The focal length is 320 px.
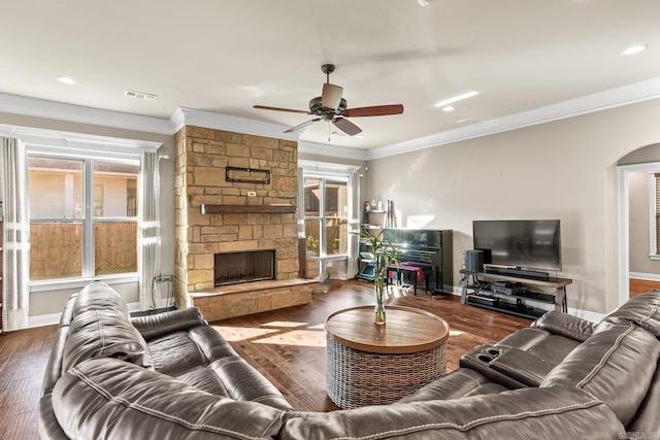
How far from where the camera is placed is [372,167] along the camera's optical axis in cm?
722

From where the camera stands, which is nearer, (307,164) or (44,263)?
(44,263)

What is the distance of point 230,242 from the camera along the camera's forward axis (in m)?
4.76

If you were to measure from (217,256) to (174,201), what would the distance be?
42.7 inches

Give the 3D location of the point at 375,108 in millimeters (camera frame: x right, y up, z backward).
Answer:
(414, 1006, -2920)

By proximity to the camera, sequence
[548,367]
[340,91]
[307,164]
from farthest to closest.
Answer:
[307,164] → [340,91] → [548,367]

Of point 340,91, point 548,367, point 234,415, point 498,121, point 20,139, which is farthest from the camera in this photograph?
point 498,121

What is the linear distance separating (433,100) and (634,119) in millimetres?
2251

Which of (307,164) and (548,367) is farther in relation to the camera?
(307,164)

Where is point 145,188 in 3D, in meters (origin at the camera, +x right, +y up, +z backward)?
(-2.63, 0.46, -4.62)

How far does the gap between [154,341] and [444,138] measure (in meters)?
5.19

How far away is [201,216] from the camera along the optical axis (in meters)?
4.52

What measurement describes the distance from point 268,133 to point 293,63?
2.11 metres

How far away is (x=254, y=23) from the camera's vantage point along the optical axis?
243 cm

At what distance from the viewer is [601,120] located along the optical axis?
13.0 feet

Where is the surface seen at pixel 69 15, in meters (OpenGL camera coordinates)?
(-1.88, 1.47, -2.33)

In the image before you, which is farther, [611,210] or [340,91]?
[611,210]

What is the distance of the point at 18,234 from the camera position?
3877mm

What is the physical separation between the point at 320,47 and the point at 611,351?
9.05 ft

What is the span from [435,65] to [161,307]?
4.78 m

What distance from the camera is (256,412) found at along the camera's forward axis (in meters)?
0.74

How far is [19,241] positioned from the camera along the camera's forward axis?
12.7ft

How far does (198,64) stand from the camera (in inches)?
122
